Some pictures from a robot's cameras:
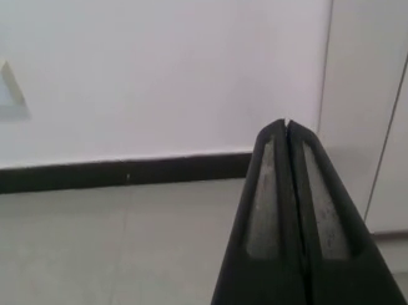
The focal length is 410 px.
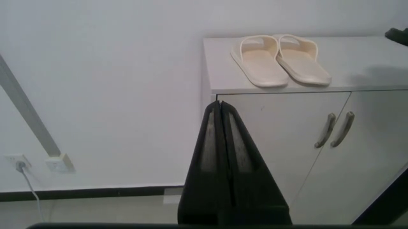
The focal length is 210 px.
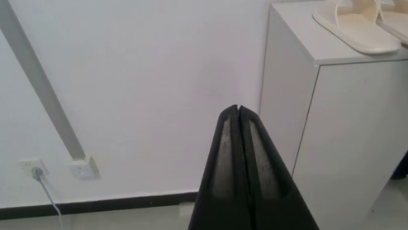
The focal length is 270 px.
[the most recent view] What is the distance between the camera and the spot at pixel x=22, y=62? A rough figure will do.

556 mm

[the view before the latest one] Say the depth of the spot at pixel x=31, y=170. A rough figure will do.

724 mm

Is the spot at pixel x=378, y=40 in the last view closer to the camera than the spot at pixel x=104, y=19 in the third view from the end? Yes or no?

Yes

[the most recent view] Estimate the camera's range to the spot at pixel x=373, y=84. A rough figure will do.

379 mm

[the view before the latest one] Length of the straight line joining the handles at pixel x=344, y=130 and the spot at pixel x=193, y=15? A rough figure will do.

396 mm

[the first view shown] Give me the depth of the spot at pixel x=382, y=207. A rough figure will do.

480 mm

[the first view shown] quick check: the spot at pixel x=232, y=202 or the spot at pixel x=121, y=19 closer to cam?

The spot at pixel x=121, y=19

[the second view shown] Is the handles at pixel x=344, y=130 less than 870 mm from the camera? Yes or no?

Yes

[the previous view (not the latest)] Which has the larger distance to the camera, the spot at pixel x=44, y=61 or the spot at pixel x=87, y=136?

The spot at pixel x=87, y=136

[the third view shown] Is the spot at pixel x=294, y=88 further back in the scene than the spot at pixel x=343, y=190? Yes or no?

No

